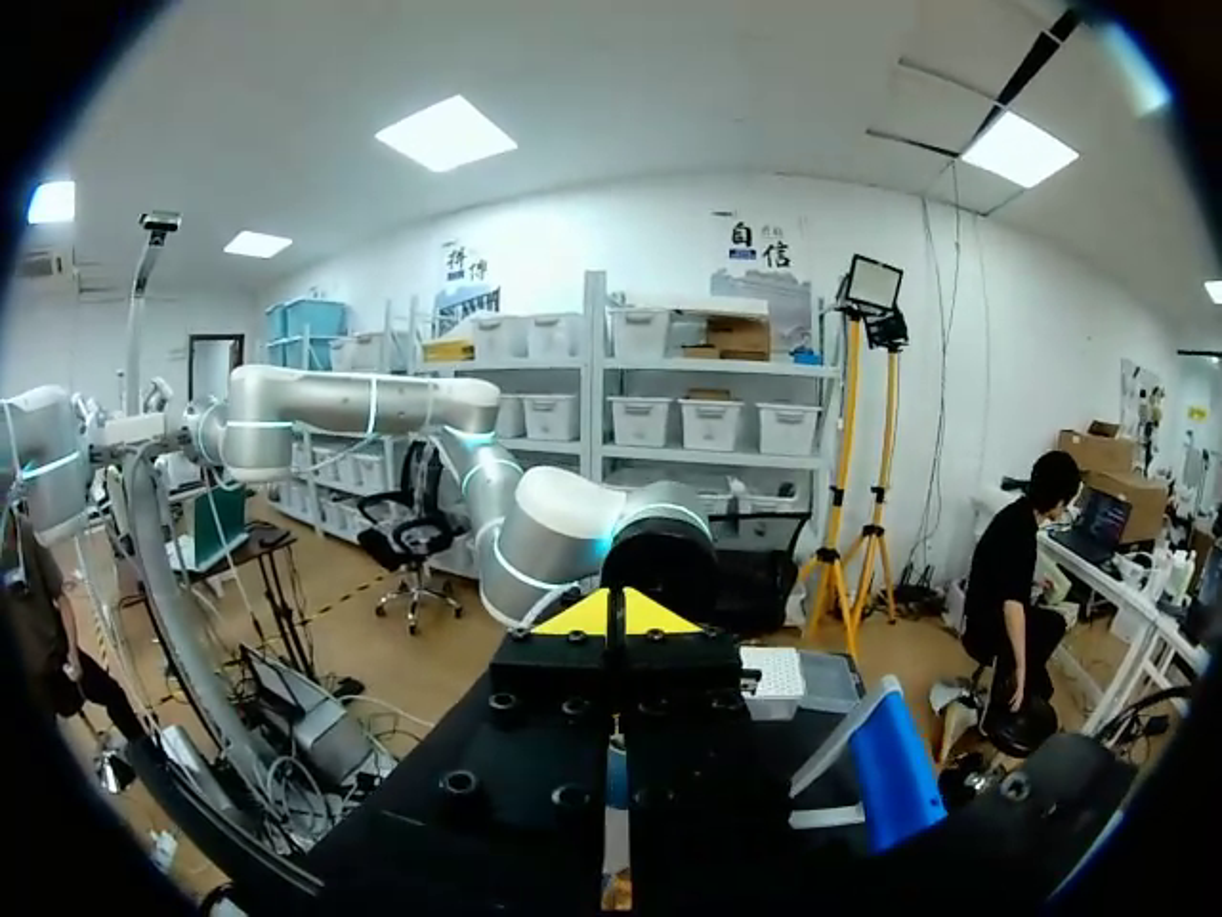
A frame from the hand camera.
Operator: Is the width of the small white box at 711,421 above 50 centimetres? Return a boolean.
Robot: false
